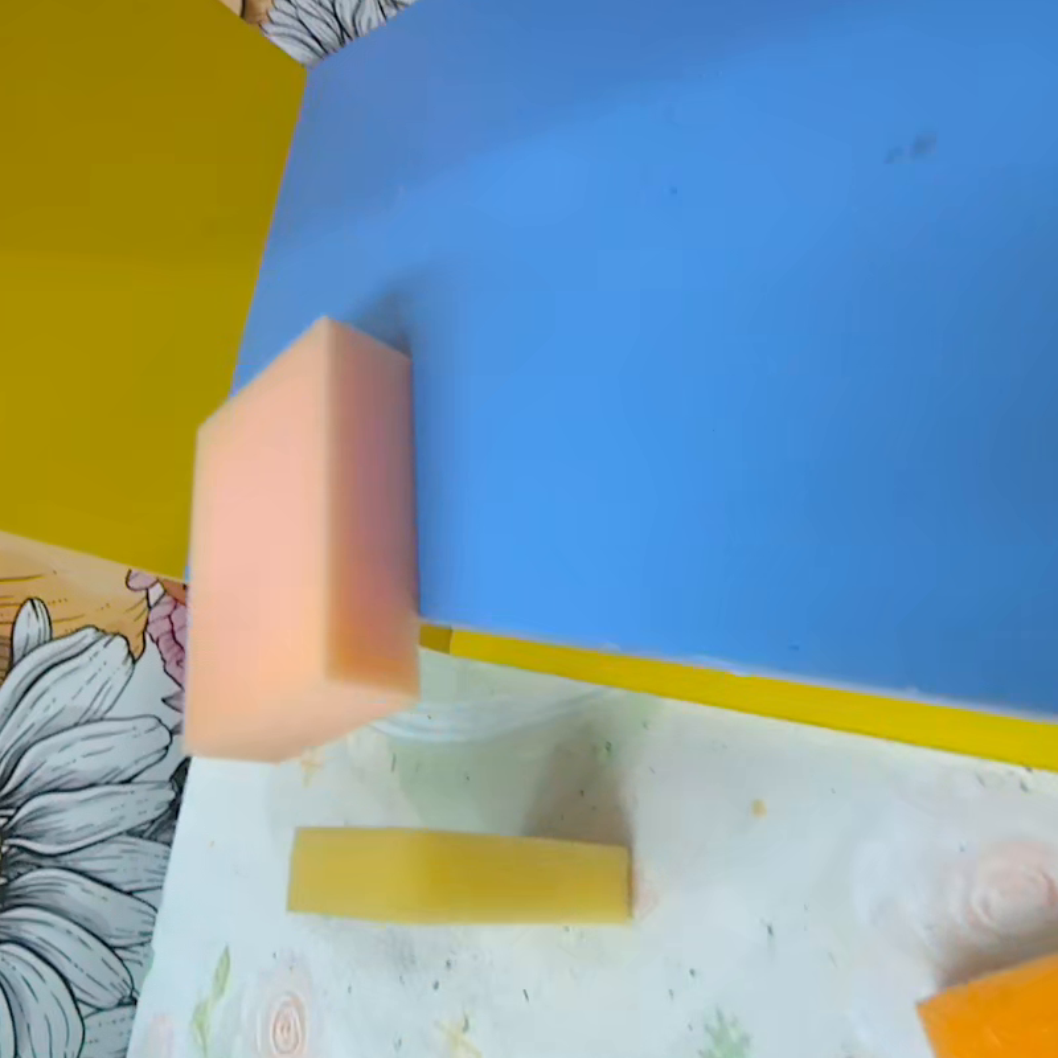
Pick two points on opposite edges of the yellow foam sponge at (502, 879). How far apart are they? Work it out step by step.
True span ≈ 12.3 cm
Endpoints: (290, 871), (629, 884)
Span in pixels = √((629 - 290)² + (884 - 871)²) = 339 px
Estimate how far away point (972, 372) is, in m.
0.147
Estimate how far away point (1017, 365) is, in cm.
14.2
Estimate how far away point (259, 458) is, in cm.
25.4
